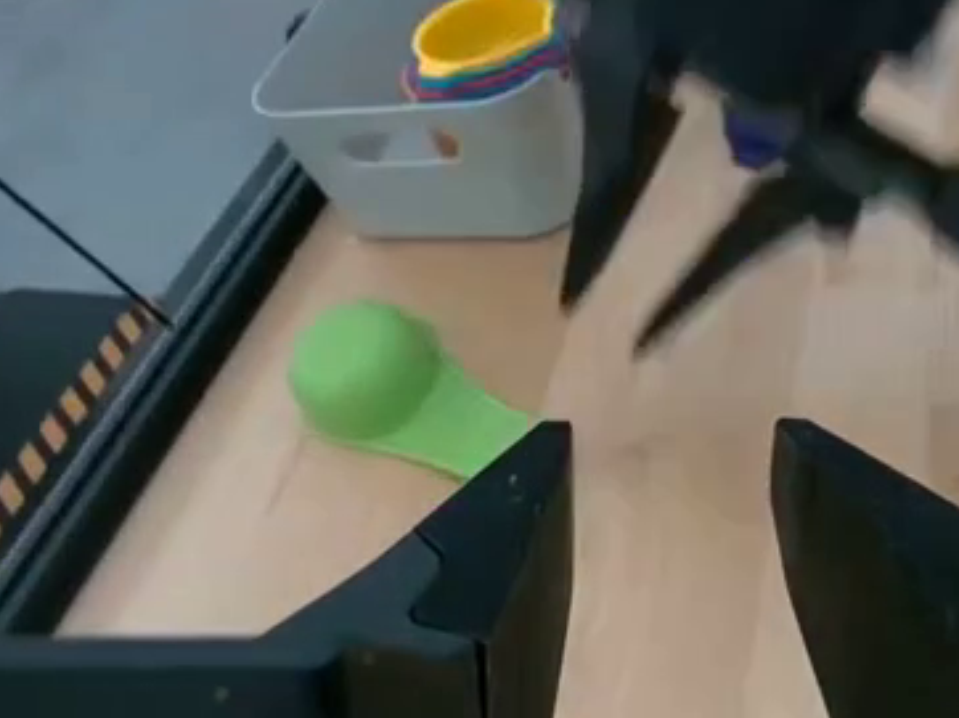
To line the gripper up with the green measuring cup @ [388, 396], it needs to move 9.2cm to the left.
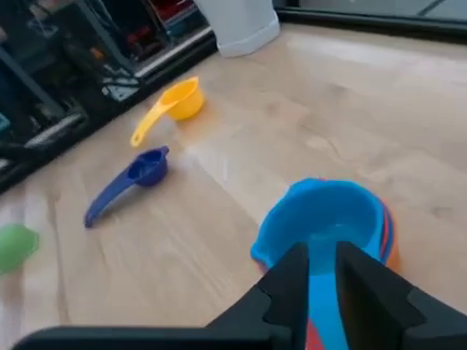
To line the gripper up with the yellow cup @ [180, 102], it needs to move 15.9cm to the left.
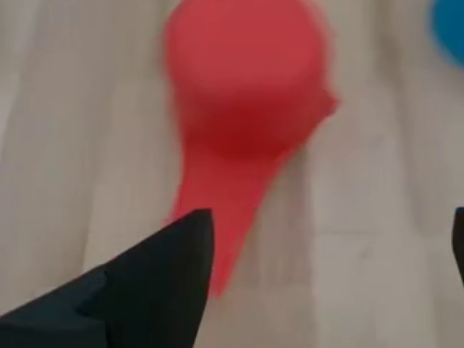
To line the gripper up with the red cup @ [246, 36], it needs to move 2.7cm to the left.
